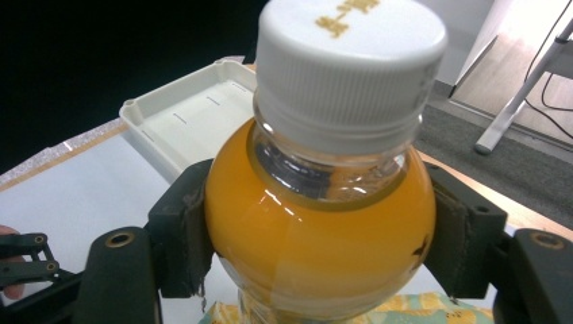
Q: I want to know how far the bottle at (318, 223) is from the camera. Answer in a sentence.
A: Along the camera's viewing axis, the bottle at (318, 223) is 6.5 centimeters out.
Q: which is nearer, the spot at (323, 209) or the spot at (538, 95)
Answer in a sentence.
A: Between the spot at (538, 95) and the spot at (323, 209), the nearer to the camera turns out to be the spot at (323, 209).
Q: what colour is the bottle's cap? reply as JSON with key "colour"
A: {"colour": "white"}
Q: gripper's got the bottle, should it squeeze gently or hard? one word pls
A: Gently
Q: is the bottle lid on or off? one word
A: On
